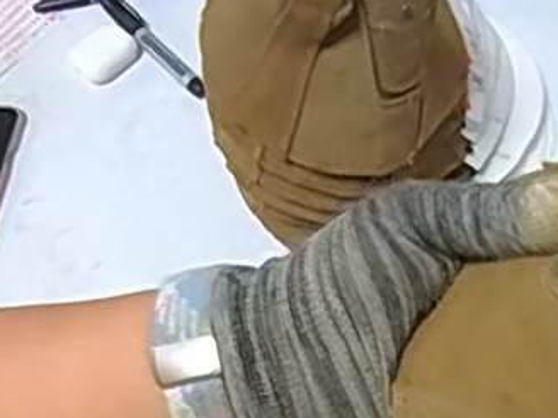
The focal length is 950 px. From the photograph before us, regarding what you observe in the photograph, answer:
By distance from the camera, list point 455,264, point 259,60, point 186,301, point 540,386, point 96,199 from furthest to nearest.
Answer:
point 96,199 → point 259,60 → point 186,301 → point 455,264 → point 540,386

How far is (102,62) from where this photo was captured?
828 mm

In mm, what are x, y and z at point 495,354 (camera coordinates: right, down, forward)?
(58, 39, 255)

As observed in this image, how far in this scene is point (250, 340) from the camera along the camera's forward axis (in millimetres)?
312

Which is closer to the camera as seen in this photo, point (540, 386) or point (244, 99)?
point (540, 386)

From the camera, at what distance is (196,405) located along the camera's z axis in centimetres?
31.9

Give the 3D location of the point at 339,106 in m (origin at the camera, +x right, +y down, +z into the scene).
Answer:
(0.035, -0.059, 0.545)

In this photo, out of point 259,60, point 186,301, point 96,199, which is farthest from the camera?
point 96,199

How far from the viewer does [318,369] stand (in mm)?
304

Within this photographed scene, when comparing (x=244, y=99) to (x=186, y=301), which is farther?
(x=244, y=99)

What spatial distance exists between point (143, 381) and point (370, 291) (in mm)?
96

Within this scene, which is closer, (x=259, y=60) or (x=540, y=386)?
(x=540, y=386)

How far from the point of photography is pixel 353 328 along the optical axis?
29.5cm

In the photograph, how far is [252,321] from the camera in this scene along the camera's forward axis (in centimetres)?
31.2

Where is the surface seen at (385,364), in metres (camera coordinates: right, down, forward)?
(0.033, 0.048, 0.297)

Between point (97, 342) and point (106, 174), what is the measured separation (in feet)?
1.52

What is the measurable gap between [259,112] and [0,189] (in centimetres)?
31.6

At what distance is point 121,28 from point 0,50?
11.3 centimetres

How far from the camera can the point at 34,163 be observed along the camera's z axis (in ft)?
2.63

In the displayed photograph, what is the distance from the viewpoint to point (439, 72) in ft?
2.07

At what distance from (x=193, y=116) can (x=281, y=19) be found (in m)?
0.32

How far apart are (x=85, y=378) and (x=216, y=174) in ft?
1.51

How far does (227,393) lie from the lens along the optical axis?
1.037 ft
